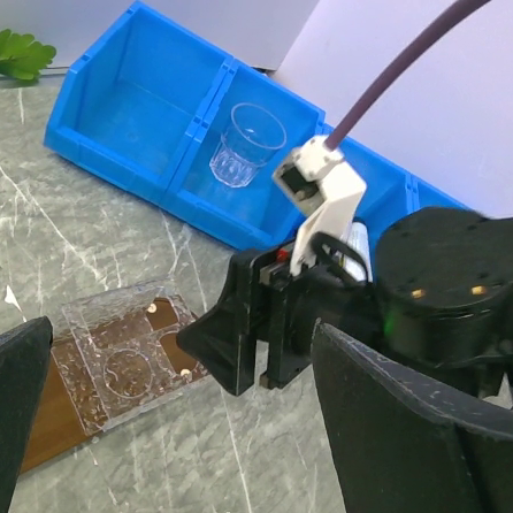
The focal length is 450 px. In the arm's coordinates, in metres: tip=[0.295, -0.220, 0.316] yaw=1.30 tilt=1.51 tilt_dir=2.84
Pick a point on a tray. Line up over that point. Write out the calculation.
Tray: at (50, 420)
Where the gripper would land: (53, 491)
Gap right in the image ≈ -0.016 m
Gap up in the image ≈ 0.050 m
Image right, in the arm's axes = (cos(yaw), sin(yaw)) = (cos(1.30), sin(1.30)) = (0.267, 0.964)
Image up, in the arm's axes = (-sin(yaw), cos(yaw)) = (-0.964, 0.267)
Move = gap right · image right + gap up · image up = -0.016 · (0.267, 0.964) + 0.050 · (-0.964, 0.267) = (-0.052, -0.002) m
Goal = tip + move = (0.295, -0.220) + (-0.052, -0.002) = (0.243, -0.222) m
Length of the move = √((-0.052)² + (-0.002)²) = 0.052 m
Lined up before the move (within 0.02 m)? 0.052 ≥ 0.02, so no
